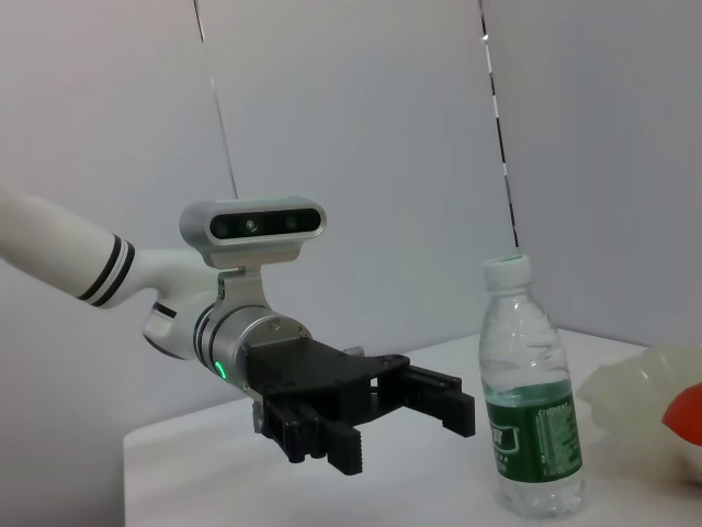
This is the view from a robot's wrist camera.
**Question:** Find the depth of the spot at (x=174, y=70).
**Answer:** 844 mm.

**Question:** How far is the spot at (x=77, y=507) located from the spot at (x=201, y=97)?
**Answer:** 537 mm.

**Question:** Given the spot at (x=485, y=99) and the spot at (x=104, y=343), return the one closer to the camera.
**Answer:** The spot at (x=104, y=343).

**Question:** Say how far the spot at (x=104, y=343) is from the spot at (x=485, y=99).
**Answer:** 619 mm.

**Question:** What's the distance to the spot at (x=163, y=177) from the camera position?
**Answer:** 848 mm.

